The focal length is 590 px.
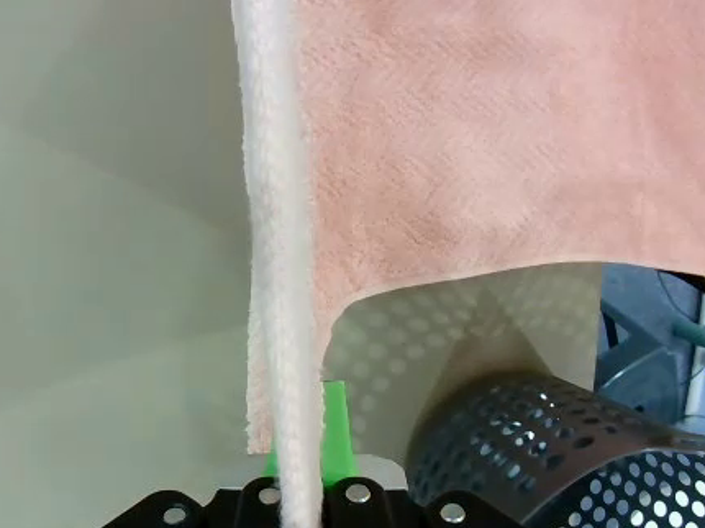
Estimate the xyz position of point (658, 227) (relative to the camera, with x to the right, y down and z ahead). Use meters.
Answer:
(0.275, -0.033, 0.484)

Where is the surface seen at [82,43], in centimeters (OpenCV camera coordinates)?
(-19.3, -16.3, 38.1)

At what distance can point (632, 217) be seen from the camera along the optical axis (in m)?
0.490

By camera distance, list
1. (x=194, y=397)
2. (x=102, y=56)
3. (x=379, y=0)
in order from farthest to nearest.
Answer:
1. (x=194, y=397)
2. (x=379, y=0)
3. (x=102, y=56)

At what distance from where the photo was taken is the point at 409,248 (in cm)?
46.9

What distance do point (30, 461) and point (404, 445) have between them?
0.328 meters

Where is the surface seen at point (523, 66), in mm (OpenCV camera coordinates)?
(142, -160, 453)

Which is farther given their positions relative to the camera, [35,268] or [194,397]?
[194,397]

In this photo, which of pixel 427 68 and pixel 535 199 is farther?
pixel 535 199

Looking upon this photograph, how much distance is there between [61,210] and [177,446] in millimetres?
214

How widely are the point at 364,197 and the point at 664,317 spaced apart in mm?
1660

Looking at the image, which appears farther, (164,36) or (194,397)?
(194,397)

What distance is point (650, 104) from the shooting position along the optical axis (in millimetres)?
464

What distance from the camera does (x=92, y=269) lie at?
0.416m

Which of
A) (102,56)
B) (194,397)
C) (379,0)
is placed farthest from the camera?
(194,397)

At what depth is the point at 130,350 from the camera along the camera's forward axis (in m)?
0.435

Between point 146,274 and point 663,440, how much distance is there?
0.379 m

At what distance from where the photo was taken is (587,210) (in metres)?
0.495

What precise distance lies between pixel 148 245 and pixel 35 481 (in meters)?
0.234

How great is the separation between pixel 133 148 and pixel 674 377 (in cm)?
128.7

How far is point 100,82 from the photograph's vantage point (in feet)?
1.280

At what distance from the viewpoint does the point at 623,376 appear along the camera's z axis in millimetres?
1181

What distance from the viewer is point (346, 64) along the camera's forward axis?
42.3 cm
